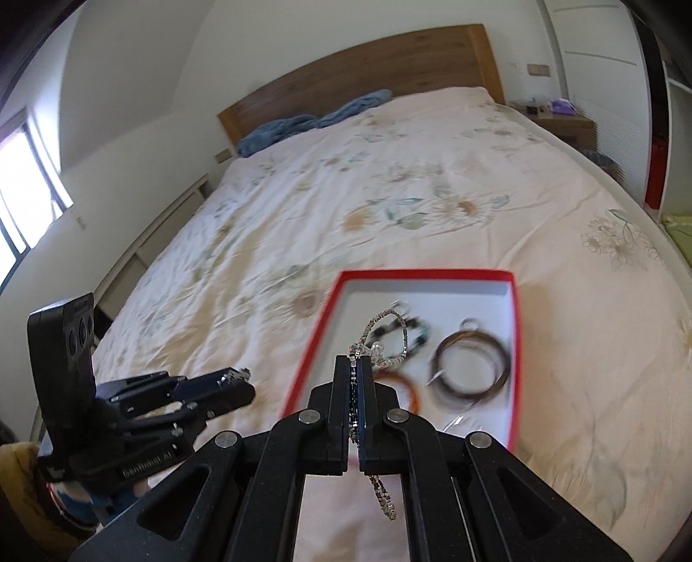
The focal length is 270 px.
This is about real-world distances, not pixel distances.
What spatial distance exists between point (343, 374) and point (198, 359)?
40.4 centimetres

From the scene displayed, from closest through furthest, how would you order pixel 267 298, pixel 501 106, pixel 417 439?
pixel 417 439 → pixel 267 298 → pixel 501 106

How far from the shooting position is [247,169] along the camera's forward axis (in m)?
1.265

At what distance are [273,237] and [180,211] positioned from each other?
1.689 metres

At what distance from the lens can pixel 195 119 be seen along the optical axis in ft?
4.902

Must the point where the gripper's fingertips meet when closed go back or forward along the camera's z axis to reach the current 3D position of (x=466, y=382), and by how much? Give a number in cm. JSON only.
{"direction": "forward", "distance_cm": 9.9}

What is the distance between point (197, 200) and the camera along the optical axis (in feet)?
6.052

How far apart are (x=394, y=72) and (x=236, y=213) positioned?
1.239 meters

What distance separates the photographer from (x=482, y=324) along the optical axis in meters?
0.258

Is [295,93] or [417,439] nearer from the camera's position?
[417,439]

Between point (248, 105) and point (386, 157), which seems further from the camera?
point (248, 105)

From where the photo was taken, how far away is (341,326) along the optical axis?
322mm

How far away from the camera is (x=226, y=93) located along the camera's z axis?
1.344 meters

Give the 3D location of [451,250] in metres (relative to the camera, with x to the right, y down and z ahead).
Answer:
(0.132, -0.059, 0.338)

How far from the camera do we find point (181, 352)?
42.1cm

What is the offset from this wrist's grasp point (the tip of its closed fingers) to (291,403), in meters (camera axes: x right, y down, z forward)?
(-0.061, 0.070, 0.115)

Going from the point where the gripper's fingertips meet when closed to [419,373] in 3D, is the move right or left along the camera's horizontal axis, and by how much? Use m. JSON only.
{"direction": "right", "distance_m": 0.065}

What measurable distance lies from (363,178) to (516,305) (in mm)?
526

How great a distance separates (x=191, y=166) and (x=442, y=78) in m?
1.984

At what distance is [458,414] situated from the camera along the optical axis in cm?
21.2

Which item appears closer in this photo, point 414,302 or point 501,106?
point 414,302

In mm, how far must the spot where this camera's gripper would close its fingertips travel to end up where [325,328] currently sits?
178

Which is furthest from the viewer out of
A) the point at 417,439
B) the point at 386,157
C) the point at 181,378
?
the point at 386,157

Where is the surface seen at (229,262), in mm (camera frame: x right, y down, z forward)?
(-267, -70, 534)

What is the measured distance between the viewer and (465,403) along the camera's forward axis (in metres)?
0.216

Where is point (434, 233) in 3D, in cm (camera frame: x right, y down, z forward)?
(12.2, -9.2, 37.9)

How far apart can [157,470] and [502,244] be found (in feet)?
1.325
